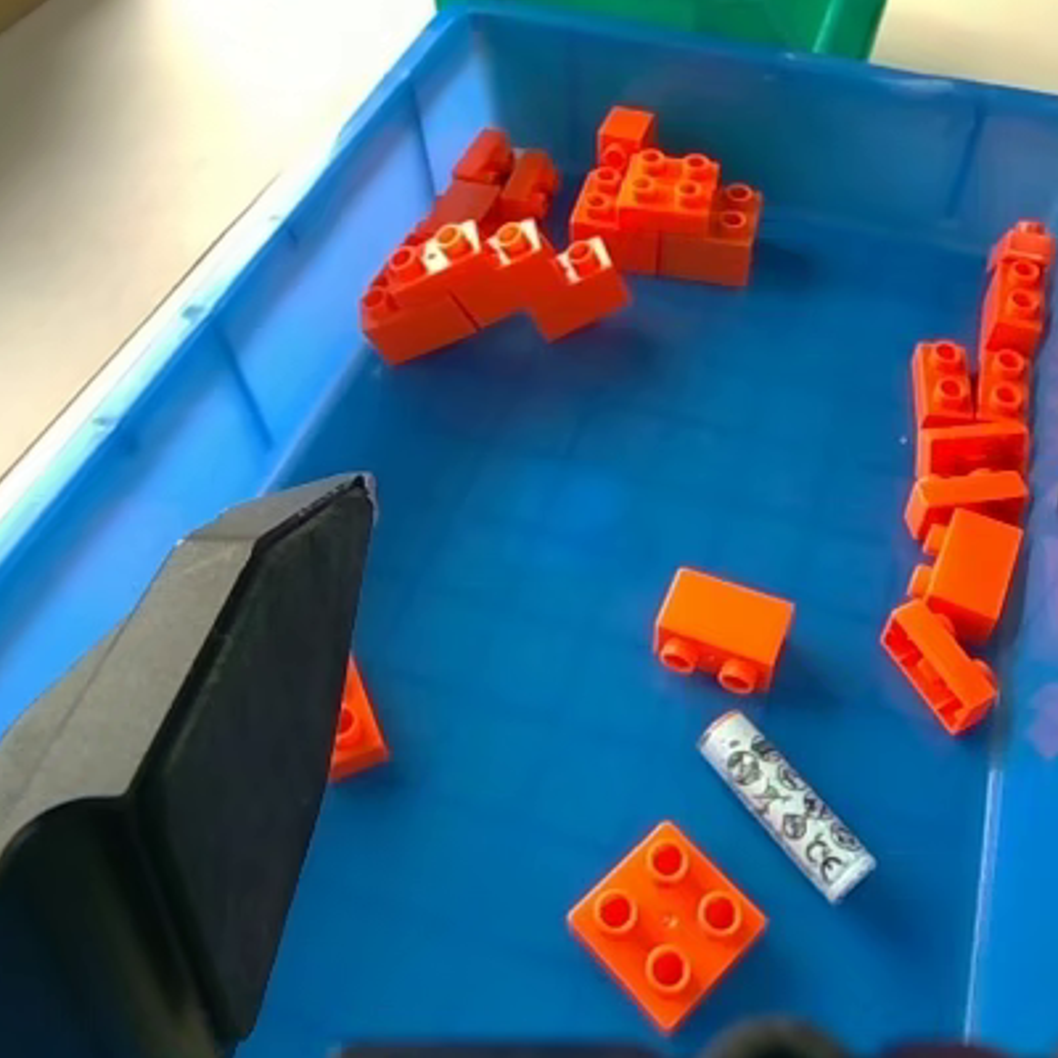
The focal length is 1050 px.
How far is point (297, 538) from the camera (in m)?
0.081
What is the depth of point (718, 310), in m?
0.334
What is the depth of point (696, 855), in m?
0.216
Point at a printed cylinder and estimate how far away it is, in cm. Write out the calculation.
Pixel: (792, 805)
Edge pixels: (712, 723), (856, 885)
Size in pixels = √((856 - 712)² + (885 - 723)²) = 217 px
Physical size ≈ 4.5 cm
Depth = focal length × physical size / size in pixels = 1050 × 4.5 / 217 = 21.8 cm
